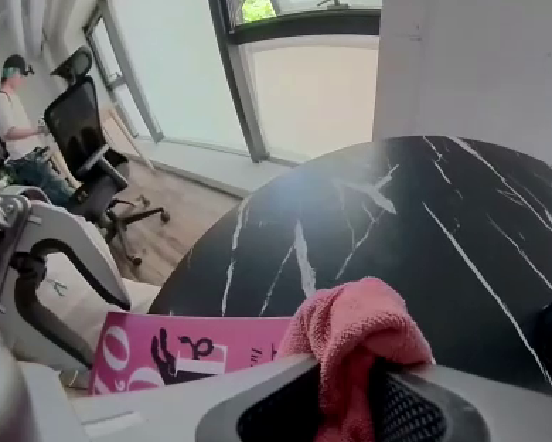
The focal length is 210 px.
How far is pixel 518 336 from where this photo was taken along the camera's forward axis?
80mm

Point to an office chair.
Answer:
(85, 126)

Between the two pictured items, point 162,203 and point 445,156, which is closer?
point 445,156

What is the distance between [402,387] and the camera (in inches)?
2.12

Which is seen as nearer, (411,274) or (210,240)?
(411,274)

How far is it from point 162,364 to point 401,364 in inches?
5.91

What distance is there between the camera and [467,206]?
180mm

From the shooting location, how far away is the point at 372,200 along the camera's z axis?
8.66 inches

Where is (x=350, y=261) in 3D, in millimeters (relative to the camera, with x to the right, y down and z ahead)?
(63, 35, 175)

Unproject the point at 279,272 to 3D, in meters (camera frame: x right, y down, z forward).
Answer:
(0.002, 0.045, 0.187)

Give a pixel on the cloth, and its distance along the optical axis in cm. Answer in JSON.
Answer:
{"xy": [354, 316], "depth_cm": 7.8}

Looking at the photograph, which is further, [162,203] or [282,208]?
[162,203]

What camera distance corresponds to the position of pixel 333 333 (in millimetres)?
80

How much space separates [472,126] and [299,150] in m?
1.084

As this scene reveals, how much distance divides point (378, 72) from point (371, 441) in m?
0.716

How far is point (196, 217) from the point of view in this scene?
5.174 ft

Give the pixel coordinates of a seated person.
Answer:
(12, 118)

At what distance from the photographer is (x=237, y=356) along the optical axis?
119 mm

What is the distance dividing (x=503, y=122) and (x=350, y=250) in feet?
1.932

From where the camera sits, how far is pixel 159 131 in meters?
2.579
